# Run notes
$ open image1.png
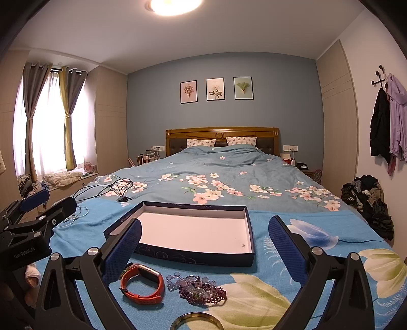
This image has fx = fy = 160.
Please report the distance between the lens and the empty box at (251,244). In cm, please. 26.2 centimetres
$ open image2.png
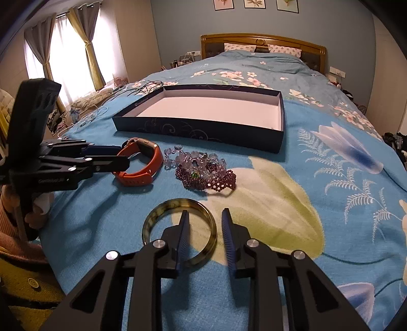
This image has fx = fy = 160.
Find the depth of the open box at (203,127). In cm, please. 19.7 centimetres
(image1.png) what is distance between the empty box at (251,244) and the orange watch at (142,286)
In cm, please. 20.4 centimetres
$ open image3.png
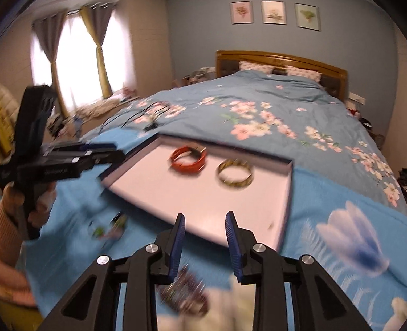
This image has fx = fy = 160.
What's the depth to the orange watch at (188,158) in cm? 32.6 centimetres
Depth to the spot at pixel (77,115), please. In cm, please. 162.5 centimetres
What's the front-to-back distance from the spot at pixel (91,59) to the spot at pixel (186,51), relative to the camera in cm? 64.5 centimetres
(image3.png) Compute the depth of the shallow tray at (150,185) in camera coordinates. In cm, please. 27.0 centimetres
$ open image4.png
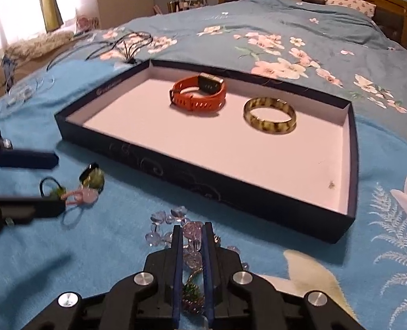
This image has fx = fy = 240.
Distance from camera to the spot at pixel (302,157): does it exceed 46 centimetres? no
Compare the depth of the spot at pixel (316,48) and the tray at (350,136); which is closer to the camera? the tray at (350,136)
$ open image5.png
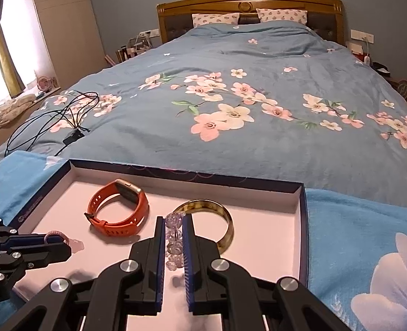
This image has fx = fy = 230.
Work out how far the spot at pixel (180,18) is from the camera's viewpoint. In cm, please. 186.3 centimetres
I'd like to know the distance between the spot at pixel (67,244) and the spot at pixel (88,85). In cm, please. 113.8 centimetres
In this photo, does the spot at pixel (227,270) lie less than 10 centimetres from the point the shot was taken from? yes
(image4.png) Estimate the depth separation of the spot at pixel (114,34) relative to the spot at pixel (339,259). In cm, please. 85.2 centimetres
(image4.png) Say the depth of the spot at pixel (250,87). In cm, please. 30.4 centimetres
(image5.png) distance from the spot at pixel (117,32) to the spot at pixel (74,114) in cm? 209.7 centimetres
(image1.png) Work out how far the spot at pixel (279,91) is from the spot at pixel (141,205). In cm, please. 251.9 centimetres
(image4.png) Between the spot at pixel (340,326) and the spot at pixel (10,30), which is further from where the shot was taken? the spot at pixel (10,30)
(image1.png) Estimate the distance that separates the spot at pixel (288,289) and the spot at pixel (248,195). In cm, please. 60.9 centimetres
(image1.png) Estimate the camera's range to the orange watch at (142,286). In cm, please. 18.2 centimetres
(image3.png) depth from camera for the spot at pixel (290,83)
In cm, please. 141.5 centimetres
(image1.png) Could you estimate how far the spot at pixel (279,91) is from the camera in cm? 200.1 centimetres
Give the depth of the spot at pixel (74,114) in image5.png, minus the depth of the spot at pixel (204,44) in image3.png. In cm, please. -128.5 centimetres
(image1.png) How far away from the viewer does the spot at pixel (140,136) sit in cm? 274.1 centimetres
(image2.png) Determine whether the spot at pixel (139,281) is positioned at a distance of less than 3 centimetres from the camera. no
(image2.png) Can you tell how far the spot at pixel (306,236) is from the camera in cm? 10.5 centimetres
